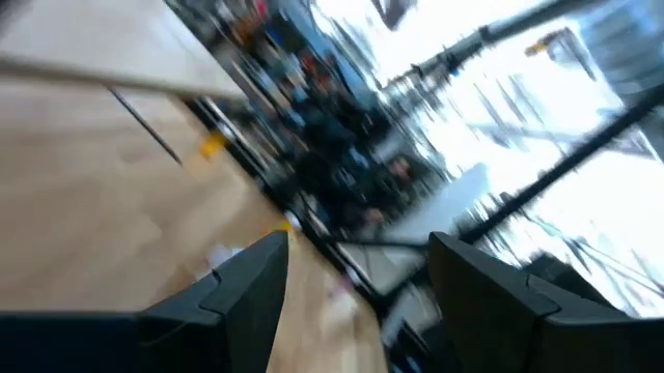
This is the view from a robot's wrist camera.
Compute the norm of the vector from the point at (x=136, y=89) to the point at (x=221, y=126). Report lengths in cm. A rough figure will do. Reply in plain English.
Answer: Straight-line distance, the point at (x=136, y=89) to the point at (x=221, y=126): 54 cm.
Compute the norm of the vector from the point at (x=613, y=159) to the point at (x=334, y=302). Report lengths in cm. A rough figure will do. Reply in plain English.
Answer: Straight-line distance, the point at (x=613, y=159) to the point at (x=334, y=302): 289 cm.
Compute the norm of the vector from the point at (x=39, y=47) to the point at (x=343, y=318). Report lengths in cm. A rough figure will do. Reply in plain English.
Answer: Straight-line distance, the point at (x=39, y=47) to the point at (x=343, y=318): 58 cm.
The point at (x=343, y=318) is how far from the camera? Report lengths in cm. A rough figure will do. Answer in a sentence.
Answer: The distance from the camera to the point at (x=343, y=318) is 62 cm.
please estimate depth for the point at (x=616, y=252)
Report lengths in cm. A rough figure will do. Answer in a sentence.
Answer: From where the picture was taken, the point at (x=616, y=252) is about 251 cm away.
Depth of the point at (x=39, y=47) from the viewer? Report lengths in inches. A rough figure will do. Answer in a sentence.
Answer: Relative to the camera, the point at (x=39, y=47) sits at a depth of 6 in.
